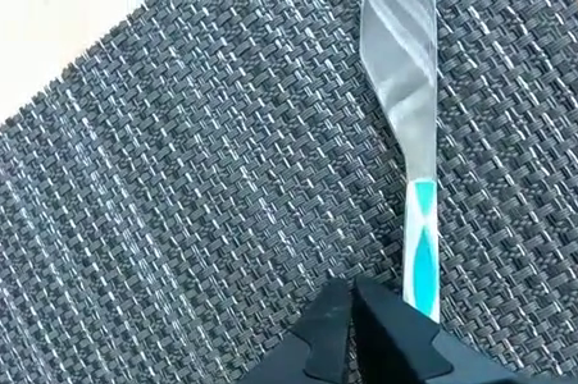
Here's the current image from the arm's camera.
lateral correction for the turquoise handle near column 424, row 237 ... 1.5 cm to the right
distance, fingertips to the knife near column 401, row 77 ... 5.7 cm
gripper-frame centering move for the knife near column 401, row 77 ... 0.9 cm to the right and 5.5 cm up
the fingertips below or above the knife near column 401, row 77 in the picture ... below
